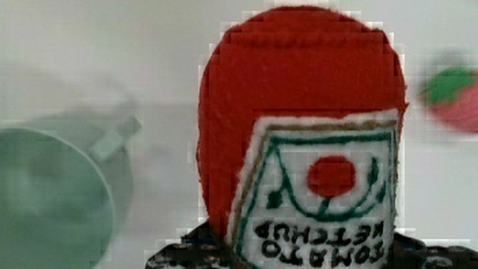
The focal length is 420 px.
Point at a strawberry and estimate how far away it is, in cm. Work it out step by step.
Pixel: (456, 94)
Opposite edges: (456, 67), (456, 129)
Size in the image = 129 - 67 = 62 px
True size ≈ 4.8 cm
Depth = focal length · true size / size in the image = 420 · 4.8 / 62 = 32.5 cm
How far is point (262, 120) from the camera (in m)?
0.110
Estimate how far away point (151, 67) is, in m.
0.317
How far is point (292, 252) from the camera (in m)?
0.117
